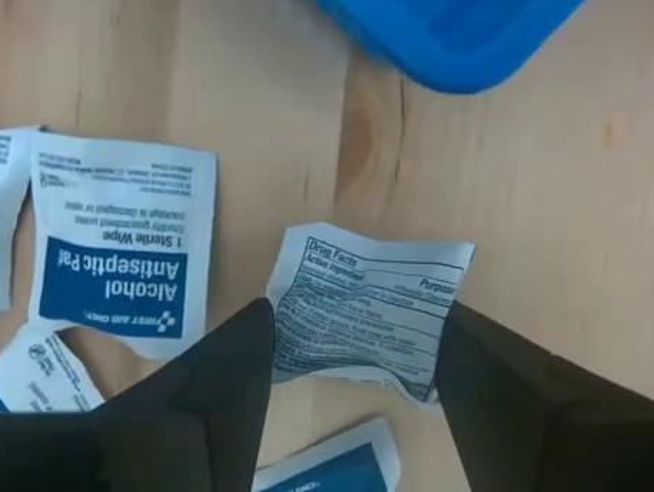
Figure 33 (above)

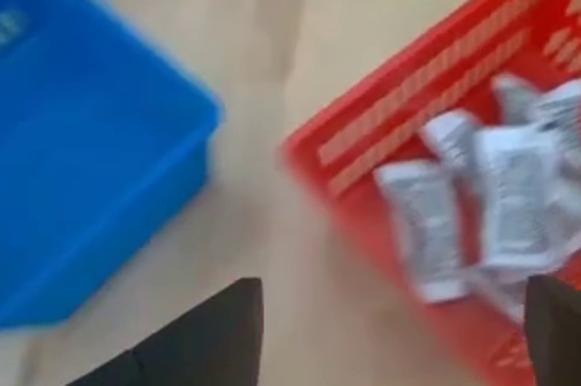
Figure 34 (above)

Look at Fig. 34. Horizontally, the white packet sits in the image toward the right.
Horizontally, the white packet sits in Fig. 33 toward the left.
